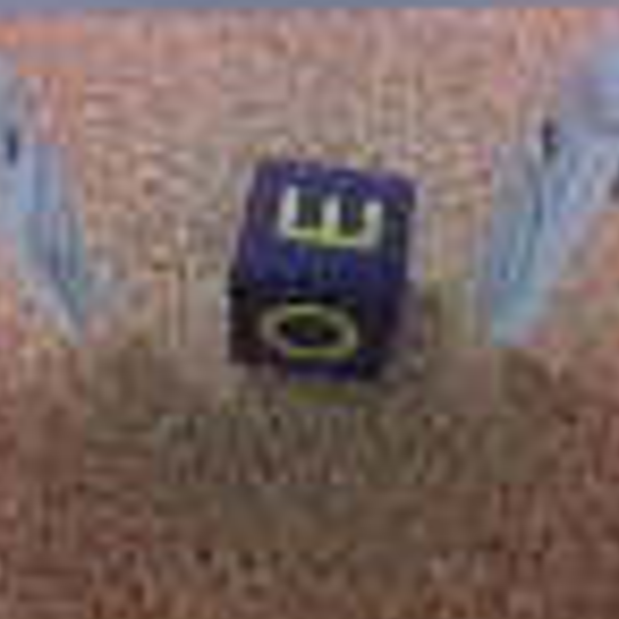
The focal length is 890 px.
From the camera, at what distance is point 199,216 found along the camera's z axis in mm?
231

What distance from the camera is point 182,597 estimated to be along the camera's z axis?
17.2 cm

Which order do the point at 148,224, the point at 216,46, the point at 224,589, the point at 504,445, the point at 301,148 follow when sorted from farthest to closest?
the point at 216,46 > the point at 301,148 > the point at 148,224 > the point at 504,445 > the point at 224,589

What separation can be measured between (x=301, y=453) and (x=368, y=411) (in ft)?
0.062

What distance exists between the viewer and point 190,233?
22.8cm

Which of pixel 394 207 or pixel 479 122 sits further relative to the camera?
pixel 479 122

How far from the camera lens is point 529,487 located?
0.190 m

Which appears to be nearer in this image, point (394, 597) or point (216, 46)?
point (394, 597)

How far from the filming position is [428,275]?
0.224 meters

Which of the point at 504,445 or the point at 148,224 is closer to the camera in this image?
the point at 504,445

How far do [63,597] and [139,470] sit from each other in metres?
0.029

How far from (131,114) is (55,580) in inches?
5.28

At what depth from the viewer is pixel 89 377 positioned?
0.200m

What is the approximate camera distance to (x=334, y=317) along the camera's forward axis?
0.185m

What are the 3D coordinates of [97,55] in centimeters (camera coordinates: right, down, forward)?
(-6.3, -7.6, 26.8)

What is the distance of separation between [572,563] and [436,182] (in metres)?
0.109

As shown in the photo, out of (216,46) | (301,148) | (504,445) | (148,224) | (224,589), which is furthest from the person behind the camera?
(216,46)

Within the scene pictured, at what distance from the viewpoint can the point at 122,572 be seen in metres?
0.174

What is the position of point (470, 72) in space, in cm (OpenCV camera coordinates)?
(5.0, -7.3, 27.4)

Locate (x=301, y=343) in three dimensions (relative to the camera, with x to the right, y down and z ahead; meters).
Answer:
(-0.002, 0.007, 0.194)

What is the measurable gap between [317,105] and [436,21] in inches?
2.31

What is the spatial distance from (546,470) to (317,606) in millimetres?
58

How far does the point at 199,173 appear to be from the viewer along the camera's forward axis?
0.241m
